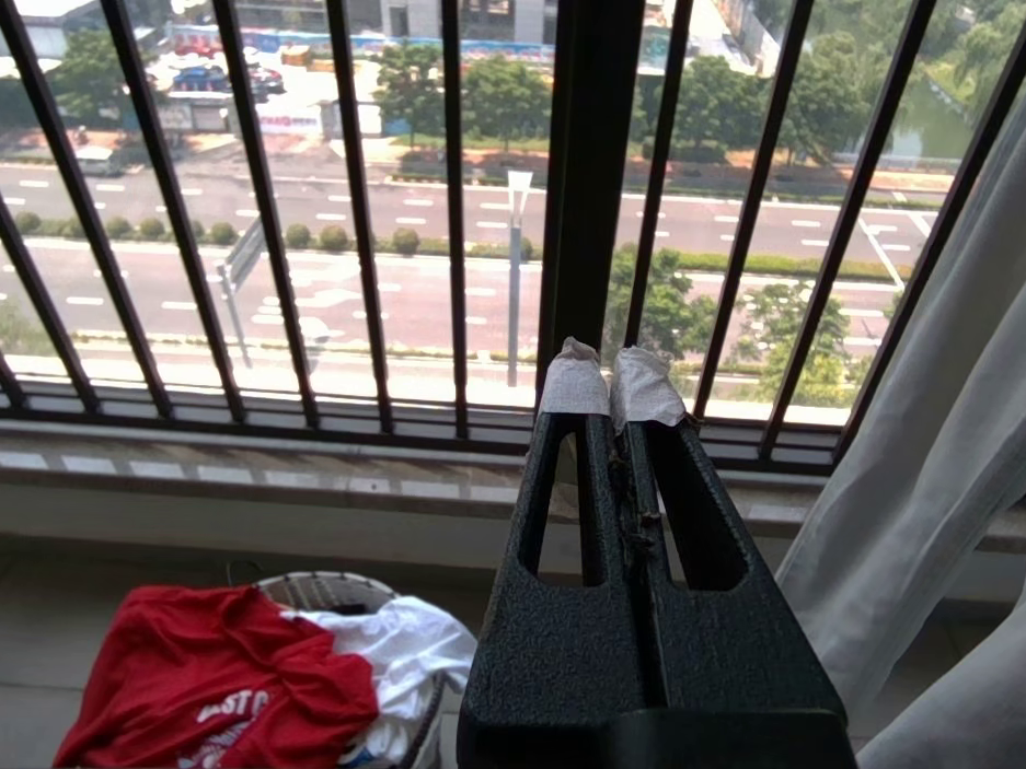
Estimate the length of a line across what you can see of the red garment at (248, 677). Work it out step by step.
True size ≈ 33.3 cm
Edge pixels: (90, 676), (370, 679)
Size in the image = √((370 − 90)² + (679 − 676)²) = 280 px
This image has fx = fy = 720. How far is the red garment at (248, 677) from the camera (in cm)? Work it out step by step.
Distance from the camera = focal length × true size / size in the image = 720 × 33.3 / 280 = 85.6 cm
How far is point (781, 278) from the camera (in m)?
1.036
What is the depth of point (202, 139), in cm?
92.7
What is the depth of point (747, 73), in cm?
84.2
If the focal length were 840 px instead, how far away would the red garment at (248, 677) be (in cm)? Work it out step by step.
Distance from the camera = focal length × true size / size in the image = 840 × 33.3 / 280 = 99.9 cm
